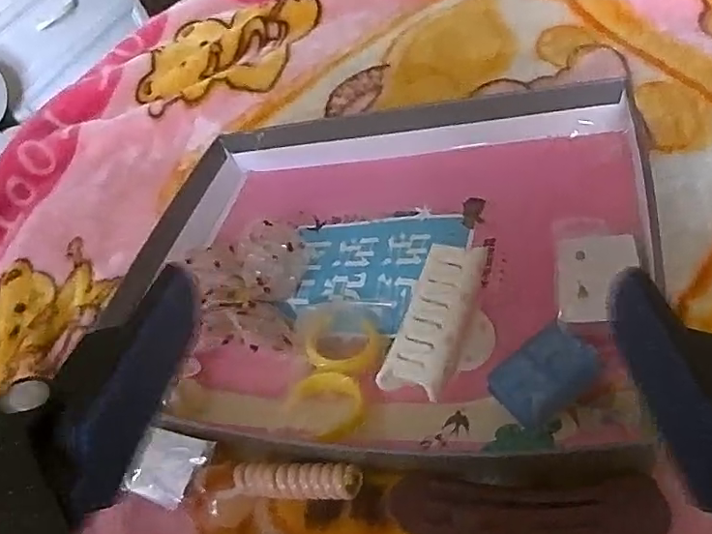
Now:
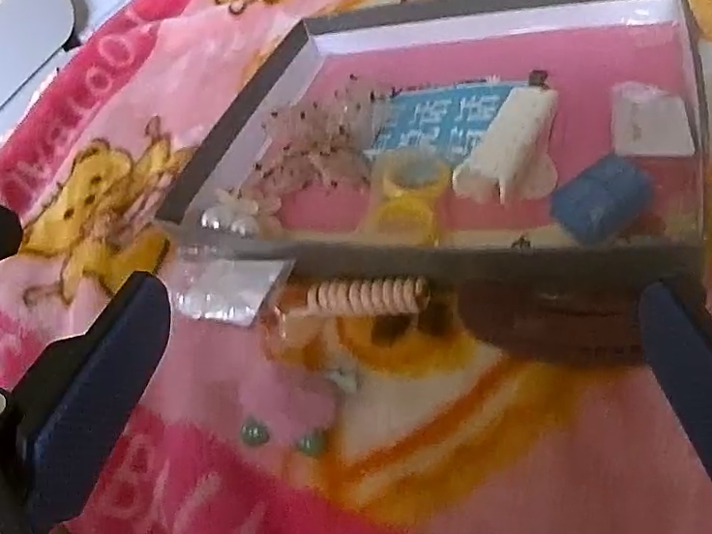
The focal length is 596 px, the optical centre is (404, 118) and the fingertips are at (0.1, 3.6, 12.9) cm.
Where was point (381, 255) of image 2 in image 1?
[306, 445]
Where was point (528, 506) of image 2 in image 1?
out of view
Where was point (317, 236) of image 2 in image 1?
[239, 409]
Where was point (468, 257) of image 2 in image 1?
[398, 450]
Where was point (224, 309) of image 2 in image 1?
[150, 486]
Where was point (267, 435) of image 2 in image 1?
out of view
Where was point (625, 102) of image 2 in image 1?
[569, 246]
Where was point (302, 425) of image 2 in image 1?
out of view
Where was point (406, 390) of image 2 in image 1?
out of view
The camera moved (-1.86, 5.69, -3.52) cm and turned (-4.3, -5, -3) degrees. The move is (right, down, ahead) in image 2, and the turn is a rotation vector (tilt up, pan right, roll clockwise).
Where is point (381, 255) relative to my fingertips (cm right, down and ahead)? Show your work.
Match in image 1: (306, 445)
Lens distortion: too large to triangulate
Estimated depth ≈ 27.2 cm
Right of the camera ≈ -1.1 cm
Down from the camera ≈ 6.4 cm
From the fingertips = (right, down, depth) - fingertips = (-1.1, 6.4, 27.2) - (0.1, 3.6, 12.9) = (-1.2, 2.8, 14.3) cm
Between the fingers? no
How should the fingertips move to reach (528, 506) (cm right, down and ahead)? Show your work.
Match in image 1: out of view, so can't triangulate
Estimated depth ≈ 18.3 cm
Right of the camera ≈ 4.6 cm
Down from the camera ≈ 14.4 cm
From the fingertips = (right, down, depth) - fingertips = (4.6, 14.4, 18.3) - (0.1, 3.6, 12.9) = (4.5, 10.8, 5.4) cm
Between the fingers? no
